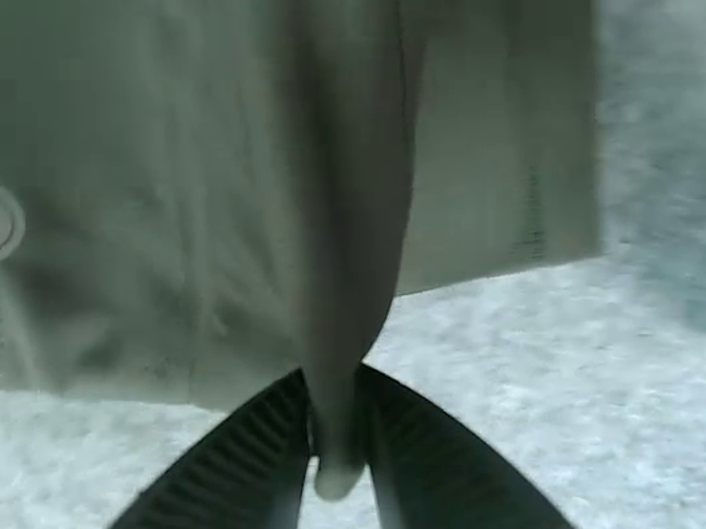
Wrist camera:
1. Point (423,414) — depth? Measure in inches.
4.4 inches
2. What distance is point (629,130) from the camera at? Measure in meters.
0.178 meters
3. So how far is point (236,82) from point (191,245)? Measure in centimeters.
5.0 centimeters
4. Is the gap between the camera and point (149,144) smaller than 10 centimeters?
no
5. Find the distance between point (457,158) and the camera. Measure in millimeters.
170 millimeters
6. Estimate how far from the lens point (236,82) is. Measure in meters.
0.159 meters
